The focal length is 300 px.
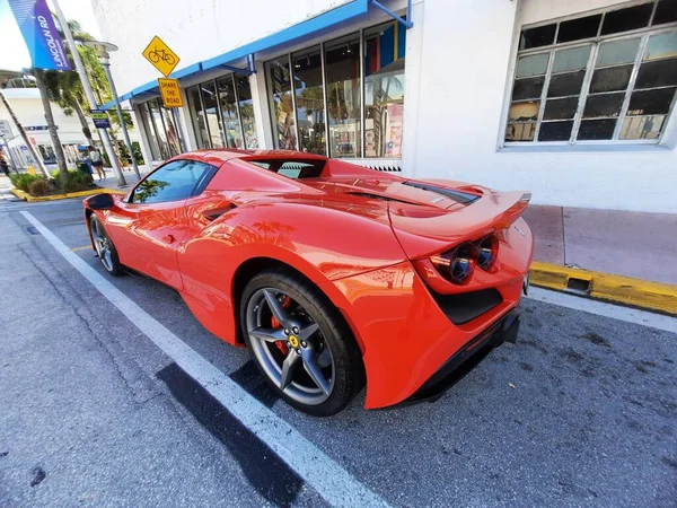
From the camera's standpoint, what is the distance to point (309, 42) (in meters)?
7.15

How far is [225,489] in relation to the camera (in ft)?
4.29

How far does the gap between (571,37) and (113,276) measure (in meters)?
7.15

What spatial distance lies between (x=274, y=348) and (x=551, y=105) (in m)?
5.81

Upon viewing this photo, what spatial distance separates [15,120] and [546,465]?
63.8 feet

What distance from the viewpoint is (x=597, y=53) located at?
450 centimetres

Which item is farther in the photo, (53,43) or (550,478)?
(53,43)

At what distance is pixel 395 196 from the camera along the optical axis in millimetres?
1778

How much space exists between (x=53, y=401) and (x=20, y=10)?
46.2ft

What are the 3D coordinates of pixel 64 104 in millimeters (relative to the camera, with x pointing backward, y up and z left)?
(-23594, 11609, 21247)

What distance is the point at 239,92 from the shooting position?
9867 millimetres

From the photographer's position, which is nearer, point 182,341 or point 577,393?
point 577,393

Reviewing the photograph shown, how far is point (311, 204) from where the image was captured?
59.8 inches

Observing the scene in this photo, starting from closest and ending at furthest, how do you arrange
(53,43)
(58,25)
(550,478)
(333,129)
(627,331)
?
(550,478) < (627,331) < (333,129) < (53,43) < (58,25)

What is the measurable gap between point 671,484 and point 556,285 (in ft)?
6.56

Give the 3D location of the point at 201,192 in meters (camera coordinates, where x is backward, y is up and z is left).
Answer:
(-2.13, 0.43, 0.96)

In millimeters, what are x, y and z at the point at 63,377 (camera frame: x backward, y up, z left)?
(-2002, -814, 1810)

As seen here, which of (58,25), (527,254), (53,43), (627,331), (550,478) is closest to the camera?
(550,478)

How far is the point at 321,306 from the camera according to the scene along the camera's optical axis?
53.6 inches

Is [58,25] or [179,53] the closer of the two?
[179,53]

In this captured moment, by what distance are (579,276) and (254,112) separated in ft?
30.2

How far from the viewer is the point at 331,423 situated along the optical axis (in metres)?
1.62

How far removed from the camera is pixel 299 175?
264 centimetres
